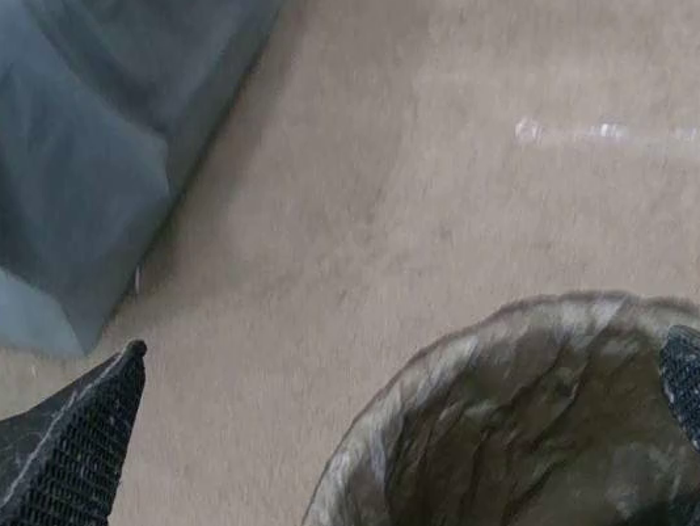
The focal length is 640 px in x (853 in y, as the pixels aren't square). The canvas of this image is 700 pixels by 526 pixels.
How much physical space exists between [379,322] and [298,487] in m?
0.160

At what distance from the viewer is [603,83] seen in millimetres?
827

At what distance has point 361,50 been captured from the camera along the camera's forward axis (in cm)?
96.3

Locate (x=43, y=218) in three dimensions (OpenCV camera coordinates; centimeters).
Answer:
(-26.5, -2.9, 56.0)

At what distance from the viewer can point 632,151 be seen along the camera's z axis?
0.751m

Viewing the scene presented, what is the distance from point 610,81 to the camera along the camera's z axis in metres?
0.828

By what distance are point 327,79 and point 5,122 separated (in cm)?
49.5

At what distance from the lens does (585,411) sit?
31.2cm

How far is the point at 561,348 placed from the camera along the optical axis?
0.956 ft

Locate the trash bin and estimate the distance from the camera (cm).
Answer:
(354,504), 26.3 cm

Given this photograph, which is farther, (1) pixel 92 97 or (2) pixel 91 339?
(2) pixel 91 339

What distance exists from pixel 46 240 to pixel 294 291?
254 mm

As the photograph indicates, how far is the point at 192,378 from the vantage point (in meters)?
0.666

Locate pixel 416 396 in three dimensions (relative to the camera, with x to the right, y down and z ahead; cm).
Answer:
(2.9, 4.4, 28.3)

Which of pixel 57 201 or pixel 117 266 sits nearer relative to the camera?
pixel 57 201

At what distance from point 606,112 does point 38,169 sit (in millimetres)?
637

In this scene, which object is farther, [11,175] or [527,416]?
[11,175]

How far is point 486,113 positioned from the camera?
833 millimetres
